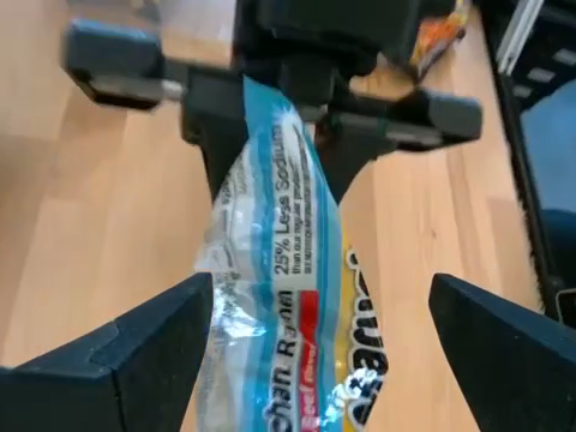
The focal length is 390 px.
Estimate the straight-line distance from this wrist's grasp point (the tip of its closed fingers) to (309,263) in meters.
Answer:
0.009

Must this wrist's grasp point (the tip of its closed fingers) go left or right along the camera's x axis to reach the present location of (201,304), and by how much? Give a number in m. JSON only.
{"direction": "left", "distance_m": 0.030}

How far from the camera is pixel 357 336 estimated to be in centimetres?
11.2

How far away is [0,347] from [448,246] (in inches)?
15.12

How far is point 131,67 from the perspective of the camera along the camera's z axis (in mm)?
147

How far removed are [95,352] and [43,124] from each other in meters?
0.312

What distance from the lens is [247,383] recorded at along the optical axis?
0.108 meters

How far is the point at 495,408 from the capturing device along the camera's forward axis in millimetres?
79

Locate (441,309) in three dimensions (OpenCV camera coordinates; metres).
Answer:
(0.040, 0.024, 0.101)

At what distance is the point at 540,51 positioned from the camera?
2.007 ft

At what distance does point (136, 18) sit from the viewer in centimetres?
36.7

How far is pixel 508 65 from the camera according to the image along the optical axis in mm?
517

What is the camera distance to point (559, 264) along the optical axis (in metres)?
0.425

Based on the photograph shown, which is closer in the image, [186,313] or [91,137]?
[186,313]

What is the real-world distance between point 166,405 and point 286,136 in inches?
3.32

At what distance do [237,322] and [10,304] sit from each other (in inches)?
9.08

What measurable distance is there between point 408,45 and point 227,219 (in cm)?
8.7

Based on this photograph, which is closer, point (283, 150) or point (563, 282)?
point (283, 150)

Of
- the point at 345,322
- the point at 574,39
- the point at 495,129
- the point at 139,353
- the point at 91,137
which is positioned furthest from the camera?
the point at 574,39

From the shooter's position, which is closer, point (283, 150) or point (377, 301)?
point (283, 150)

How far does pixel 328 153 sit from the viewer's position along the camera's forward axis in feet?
0.609

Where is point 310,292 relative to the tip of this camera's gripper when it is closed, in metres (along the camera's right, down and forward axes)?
(-0.003, 0.002, 0.004)

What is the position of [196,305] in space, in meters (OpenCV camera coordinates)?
(-0.021, 0.021, 0.090)

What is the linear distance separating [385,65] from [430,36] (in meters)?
0.055

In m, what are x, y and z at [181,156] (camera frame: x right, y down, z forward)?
(-0.092, -0.051, 0.337)

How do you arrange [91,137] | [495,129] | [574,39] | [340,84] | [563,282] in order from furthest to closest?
[574,39]
[495,129]
[563,282]
[91,137]
[340,84]

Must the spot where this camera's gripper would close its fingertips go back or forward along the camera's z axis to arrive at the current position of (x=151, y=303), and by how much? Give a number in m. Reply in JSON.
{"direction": "back", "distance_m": 0.026}
